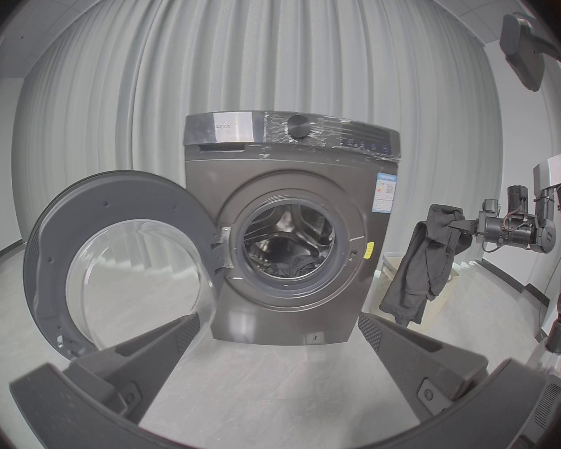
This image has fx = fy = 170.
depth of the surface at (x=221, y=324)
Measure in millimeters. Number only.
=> 571
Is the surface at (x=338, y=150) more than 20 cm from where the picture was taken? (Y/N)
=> Y
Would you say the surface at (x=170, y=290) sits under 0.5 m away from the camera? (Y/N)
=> Y
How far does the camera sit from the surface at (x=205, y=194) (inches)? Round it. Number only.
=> 17
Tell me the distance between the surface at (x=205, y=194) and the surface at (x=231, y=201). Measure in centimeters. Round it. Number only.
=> 7
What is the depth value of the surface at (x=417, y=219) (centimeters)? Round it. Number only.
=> 106
